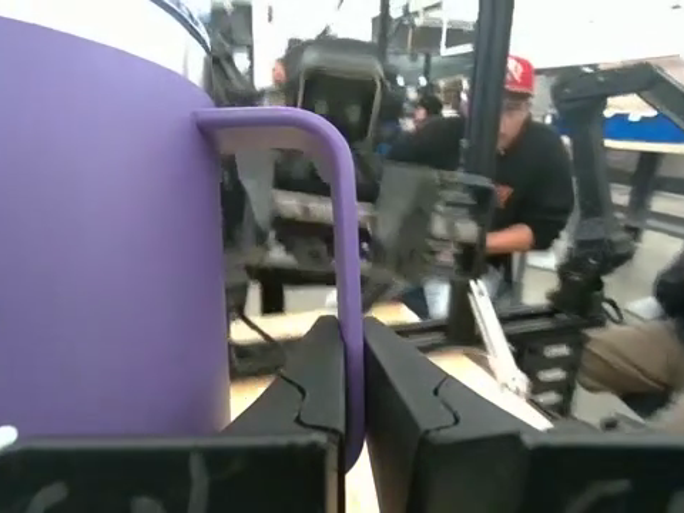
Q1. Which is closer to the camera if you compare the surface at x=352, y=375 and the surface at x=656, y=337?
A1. surface at x=352, y=375

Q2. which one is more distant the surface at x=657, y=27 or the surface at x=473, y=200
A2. surface at x=657, y=27

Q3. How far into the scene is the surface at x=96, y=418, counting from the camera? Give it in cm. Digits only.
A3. 6.8

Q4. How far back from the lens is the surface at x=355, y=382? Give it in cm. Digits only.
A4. 9.0

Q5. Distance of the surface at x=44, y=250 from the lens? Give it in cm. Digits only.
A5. 6.4

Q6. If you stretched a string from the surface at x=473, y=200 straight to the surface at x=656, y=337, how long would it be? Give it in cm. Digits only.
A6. 137.9

